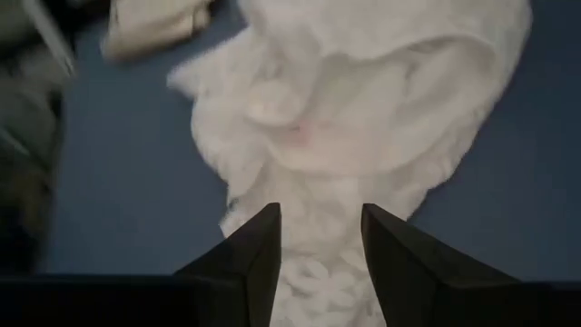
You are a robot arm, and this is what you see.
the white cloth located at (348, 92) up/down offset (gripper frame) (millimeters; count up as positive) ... +27
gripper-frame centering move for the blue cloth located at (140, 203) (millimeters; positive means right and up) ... [-172, -92]
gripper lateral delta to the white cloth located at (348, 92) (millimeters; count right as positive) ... +35
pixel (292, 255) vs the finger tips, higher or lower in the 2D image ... lower
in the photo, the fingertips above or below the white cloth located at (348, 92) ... below
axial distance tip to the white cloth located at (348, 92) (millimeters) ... 150
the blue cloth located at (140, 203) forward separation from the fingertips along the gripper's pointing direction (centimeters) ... 18
